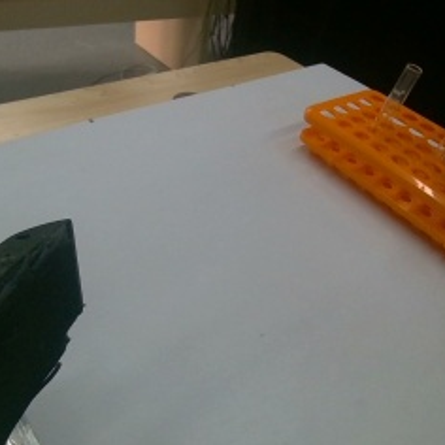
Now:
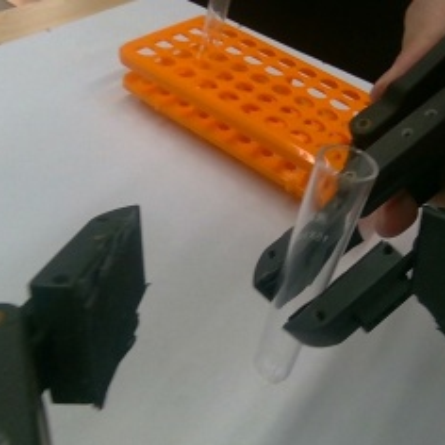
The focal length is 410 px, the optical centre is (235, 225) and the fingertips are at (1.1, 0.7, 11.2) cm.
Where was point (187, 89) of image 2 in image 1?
[363, 149]
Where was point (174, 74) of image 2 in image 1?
[352, 135]
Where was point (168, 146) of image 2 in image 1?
[335, 193]
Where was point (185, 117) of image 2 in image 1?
[354, 172]
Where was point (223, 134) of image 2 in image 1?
[388, 190]
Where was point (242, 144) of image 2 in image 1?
[404, 201]
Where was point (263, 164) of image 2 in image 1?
[424, 222]
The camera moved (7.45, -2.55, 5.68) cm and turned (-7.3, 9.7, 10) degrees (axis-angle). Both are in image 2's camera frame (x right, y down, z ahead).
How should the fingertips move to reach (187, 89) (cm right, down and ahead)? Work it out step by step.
Match in image 1: (363, 149)
Lens distortion: small
Corrected for the turn = (363, 149) rotated by (7.3, -9.7, -10) degrees = (274, 82)
Shift in x = 274 - 187 = 87 px
Pixels from centre = 274 - 235 = 39 px
Depth = (focal length · move right - pixels from centre · move ahead) / shift = (410 · 7.45 - 39 · 5.68) / 87 = (3054.5 - 221.52) / 87 = 2832.98 / 87 = 32.6 cm
Right of the camera = (x - centre x) · depth / focal length = (187 - 235) · 32.6 / 410 = -3.8 cm
Down from the camera = (y - centre y) · depth / focal length = (89 - 225) · 32.6 / 410 = -10.8 cm
Offset = (right, down, depth) - fingertips = (-3.8, -10.8, 32.6) - (1.1, 0.7, 11.2) = (-4.9, -11.5, 21.4) cm
Between the fingers? no
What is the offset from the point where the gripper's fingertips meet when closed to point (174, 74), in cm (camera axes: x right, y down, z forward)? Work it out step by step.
Match in image 1: (352, 135)
Lens distortion: small
Corrected for the turn = (352, 135) rotated by (7.3, -9.7, -10) degrees = (261, 69)
Shift in x = 261 - 174 = 87 px
Pixels from centre = 261 - 235 = 26 px
Depth = (focal length · move right - pixels from centre · move ahead) / shift = (410 · 7.45 - 26 · 5.68) / 87 = (3054.5 - 147.68) / 87 = 2906.82 / 87 = 33.4 cm
Right of the camera = (x - centre x) · depth / focal length = (174 - 235) · 33.4 / 410 = -5.0 cm
Down from the camera = (y - centre y) · depth / focal length = (74 - 225) · 33.4 / 410 = -12.3 cm
Offset = (right, down, depth) - fingertips = (-5.0, -12.3, 33.4) - (1.1, 0.7, 11.2) = (-6.1, -13.0, 22.2) cm
Between the fingers? no
